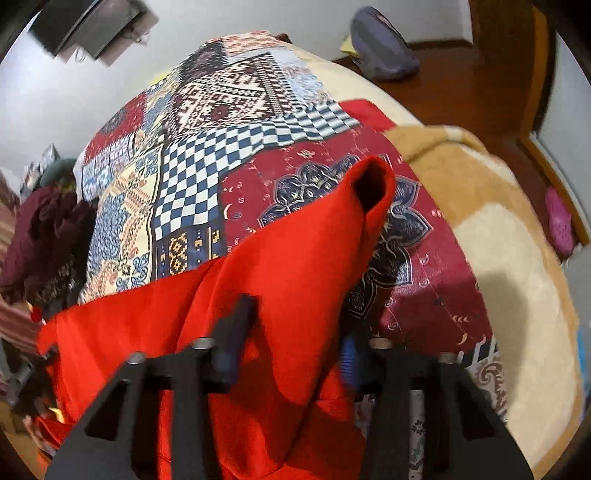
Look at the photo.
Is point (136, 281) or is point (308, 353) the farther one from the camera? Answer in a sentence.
Comparing point (136, 281) with point (308, 353), the object at greater depth is point (136, 281).
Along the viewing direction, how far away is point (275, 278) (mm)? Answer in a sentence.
Along the camera's viewing axis, point (275, 278) is 108 mm out.
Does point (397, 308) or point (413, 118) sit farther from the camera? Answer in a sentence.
Given point (397, 308) and point (413, 118), the farther one from the lens is point (413, 118).
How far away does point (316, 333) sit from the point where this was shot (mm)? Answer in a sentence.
The estimated depth of point (316, 333) from the camera is 92 mm.
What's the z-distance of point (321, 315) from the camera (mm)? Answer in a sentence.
The picture puts point (321, 315) at a depth of 92 mm.
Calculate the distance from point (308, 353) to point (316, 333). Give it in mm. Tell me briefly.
Straight-line distance, point (308, 353) to point (316, 333): 10 mm.
